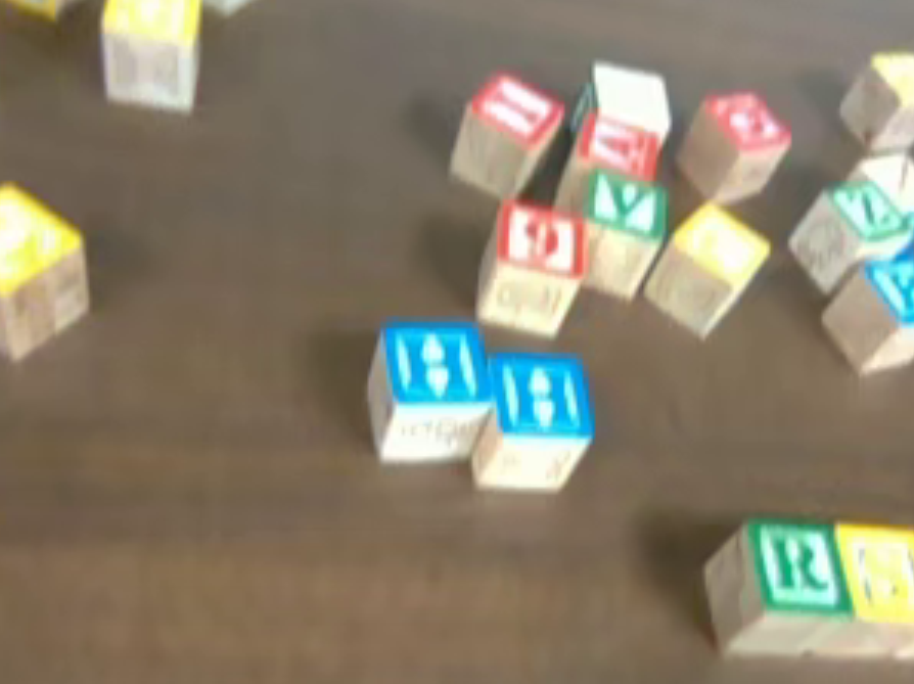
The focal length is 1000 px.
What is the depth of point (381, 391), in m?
0.305
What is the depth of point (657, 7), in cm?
50.1
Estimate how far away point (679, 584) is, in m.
0.322
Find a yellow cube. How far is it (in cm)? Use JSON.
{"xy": [719, 253], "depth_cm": 36.6}
